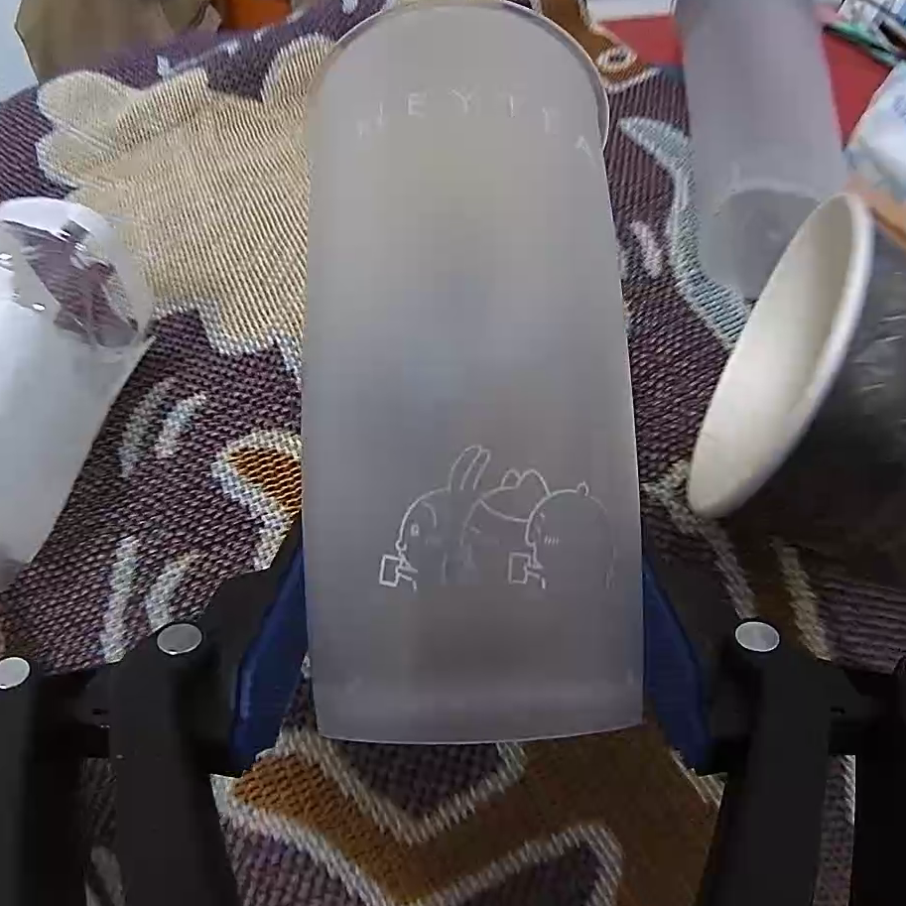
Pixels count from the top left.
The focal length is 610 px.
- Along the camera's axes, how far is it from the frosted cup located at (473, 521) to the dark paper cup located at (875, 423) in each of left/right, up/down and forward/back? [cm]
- 7.8 cm right / 1.4 cm up / 0.0 cm forward
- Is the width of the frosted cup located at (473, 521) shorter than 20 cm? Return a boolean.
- True
